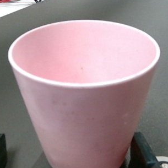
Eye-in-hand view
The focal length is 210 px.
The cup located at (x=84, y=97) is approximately 0.063 m in width.
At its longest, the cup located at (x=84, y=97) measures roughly 0.095 m.
